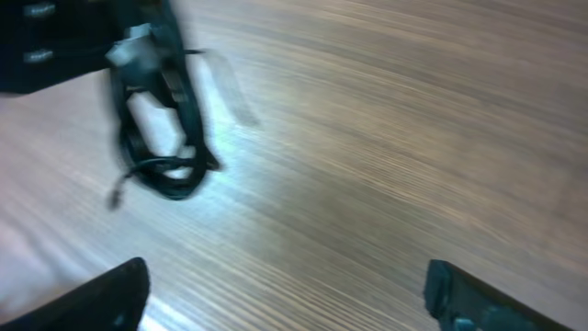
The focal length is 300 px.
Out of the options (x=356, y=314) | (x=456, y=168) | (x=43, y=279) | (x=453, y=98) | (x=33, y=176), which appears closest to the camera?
(x=356, y=314)

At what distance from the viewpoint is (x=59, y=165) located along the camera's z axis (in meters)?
0.431

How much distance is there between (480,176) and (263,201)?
249 millimetres

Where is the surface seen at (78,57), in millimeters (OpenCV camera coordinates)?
(-114, -58, 159)

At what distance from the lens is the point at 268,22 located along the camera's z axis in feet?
1.443

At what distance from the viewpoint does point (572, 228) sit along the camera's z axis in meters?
0.298

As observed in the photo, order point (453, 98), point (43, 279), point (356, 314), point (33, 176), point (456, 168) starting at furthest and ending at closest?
point (33, 176)
point (43, 279)
point (453, 98)
point (456, 168)
point (356, 314)

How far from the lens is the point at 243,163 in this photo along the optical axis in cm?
38.1

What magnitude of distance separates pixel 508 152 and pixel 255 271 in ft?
1.031

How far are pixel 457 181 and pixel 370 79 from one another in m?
0.163

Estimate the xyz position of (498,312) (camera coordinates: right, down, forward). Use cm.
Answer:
(4.6, 3.3, 6.5)

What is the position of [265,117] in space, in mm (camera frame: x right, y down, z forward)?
(-34, -63, 395)

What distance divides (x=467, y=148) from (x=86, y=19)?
1.197 ft

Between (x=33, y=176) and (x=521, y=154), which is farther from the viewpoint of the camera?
(x=33, y=176)

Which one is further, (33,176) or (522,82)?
(33,176)

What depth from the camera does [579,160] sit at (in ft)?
1.035

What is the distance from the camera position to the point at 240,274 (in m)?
0.342

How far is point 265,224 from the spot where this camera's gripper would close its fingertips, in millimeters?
263

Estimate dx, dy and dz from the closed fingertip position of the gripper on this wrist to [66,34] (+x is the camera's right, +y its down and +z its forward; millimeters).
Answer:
(-113, -101, 55)

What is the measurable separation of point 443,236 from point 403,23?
0.281m

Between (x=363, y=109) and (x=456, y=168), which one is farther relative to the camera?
(x=363, y=109)

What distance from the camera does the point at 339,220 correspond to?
1.118ft

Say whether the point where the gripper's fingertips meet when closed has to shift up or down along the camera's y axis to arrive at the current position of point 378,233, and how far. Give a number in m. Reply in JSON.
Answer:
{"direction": "down", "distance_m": 0.041}

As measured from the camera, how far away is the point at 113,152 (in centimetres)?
42.0

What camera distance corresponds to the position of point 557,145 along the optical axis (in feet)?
1.061

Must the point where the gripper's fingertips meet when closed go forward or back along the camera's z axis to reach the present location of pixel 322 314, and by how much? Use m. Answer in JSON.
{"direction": "forward", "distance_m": 0.220}

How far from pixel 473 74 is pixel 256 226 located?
32.2 centimetres
